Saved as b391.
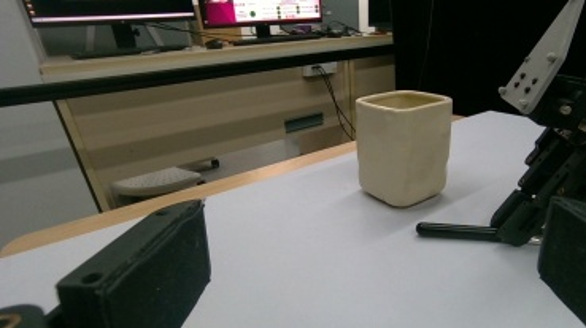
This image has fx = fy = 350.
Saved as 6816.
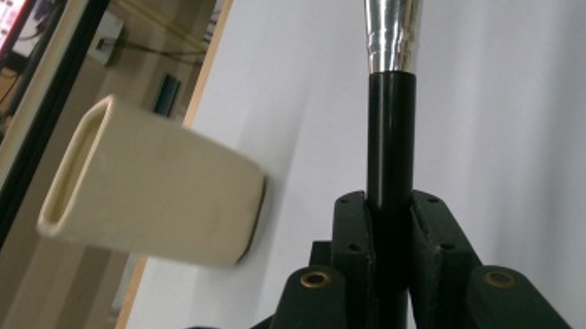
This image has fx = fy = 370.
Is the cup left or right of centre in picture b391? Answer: right
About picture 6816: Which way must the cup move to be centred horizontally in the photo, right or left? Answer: right
